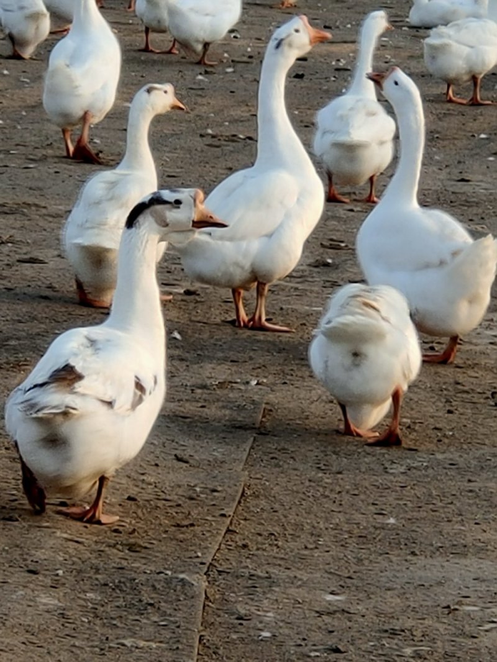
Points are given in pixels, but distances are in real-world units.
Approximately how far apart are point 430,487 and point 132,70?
10784mm

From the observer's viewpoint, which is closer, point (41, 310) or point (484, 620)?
point (484, 620)

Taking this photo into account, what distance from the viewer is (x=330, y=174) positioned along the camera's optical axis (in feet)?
38.2

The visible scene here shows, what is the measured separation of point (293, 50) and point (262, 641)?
5261 mm

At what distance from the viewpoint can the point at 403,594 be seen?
5379 millimetres

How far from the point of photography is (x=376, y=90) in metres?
15.6

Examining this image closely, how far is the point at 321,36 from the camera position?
10.1m

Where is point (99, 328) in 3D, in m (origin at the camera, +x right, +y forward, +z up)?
(-0.56, 5.96, 0.01)

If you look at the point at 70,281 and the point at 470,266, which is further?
the point at 70,281

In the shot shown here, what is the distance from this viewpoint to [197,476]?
6.50 meters

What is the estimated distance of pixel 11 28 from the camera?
16.5 m

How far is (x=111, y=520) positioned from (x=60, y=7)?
42.6 ft

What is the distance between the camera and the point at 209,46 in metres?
17.2

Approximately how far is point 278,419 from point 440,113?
8.50 metres

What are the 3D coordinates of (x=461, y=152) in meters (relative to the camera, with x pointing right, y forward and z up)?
(1.85, 13.80, 1.55)

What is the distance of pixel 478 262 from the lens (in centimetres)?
770

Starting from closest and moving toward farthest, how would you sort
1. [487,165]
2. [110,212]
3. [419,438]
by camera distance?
[419,438]
[110,212]
[487,165]

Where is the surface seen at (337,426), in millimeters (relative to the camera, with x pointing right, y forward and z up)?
(408, 7262, -439)

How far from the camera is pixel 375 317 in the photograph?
6.75 metres

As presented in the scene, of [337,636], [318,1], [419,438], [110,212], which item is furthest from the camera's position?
[318,1]

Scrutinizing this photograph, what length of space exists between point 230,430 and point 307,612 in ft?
6.51

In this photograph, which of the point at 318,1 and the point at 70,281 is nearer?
the point at 70,281

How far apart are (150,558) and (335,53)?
1316cm
